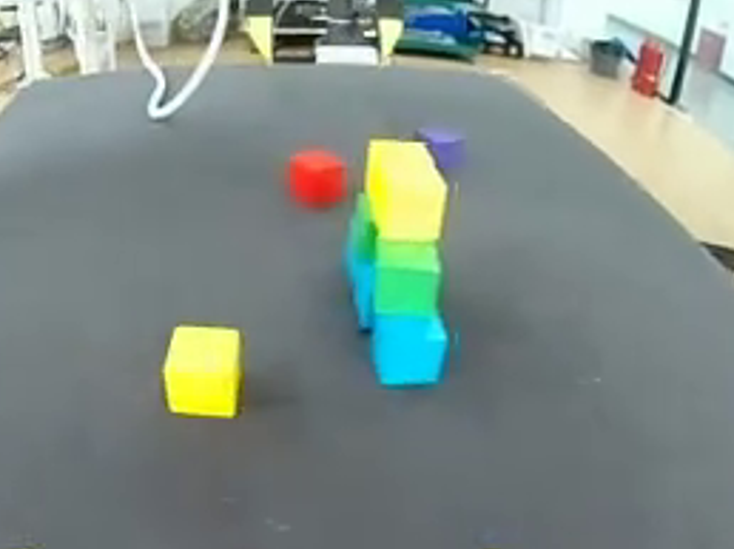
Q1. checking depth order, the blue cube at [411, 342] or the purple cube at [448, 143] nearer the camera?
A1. The blue cube

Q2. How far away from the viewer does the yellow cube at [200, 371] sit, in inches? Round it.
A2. 11 inches

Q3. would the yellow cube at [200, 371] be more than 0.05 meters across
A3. No

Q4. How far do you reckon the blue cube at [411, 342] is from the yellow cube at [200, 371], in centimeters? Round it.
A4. 10 centimeters

